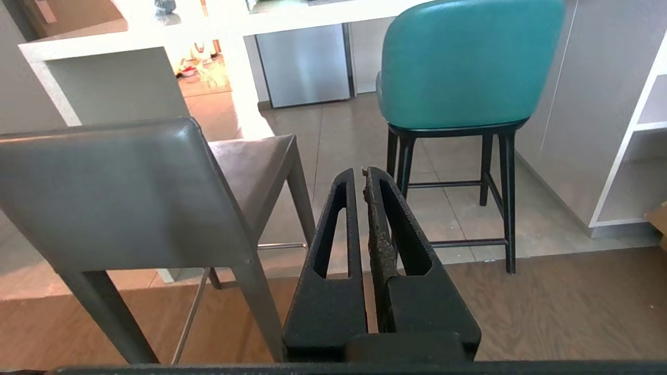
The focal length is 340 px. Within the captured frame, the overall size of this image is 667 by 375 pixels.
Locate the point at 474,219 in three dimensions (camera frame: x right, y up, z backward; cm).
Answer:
(56.5, -12.2, -135.3)

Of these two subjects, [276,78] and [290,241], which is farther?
[276,78]

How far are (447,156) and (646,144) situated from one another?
0.787 m

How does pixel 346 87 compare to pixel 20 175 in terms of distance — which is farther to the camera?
pixel 346 87

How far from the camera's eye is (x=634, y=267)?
107.1cm

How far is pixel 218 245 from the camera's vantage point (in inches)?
20.96

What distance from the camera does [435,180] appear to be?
162.0 cm

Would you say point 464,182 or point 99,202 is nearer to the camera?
point 99,202

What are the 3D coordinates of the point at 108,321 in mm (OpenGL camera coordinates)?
(-467, -271, -682)

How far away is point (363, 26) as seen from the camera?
7.889ft

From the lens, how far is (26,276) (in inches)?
55.47

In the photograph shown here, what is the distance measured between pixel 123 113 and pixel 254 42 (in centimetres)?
155.0

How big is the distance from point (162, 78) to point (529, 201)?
155.9cm

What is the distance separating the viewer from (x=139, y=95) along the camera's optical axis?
3.785 feet

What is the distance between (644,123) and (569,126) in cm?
25.4

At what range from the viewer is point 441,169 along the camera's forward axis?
168.7 centimetres

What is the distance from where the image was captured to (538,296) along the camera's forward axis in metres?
1.034

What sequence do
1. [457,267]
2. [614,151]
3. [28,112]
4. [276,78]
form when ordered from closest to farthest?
[614,151], [457,267], [28,112], [276,78]

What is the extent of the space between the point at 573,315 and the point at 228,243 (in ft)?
3.316

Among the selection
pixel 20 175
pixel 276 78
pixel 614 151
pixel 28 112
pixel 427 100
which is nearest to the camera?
pixel 20 175

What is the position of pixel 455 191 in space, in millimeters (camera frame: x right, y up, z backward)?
(545, -12, -1515)

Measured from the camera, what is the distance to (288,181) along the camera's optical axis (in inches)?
35.62

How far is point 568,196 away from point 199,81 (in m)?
3.588
